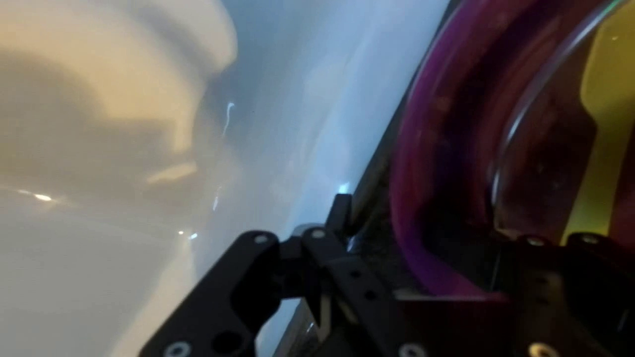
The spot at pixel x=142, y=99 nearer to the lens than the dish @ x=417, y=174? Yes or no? No.
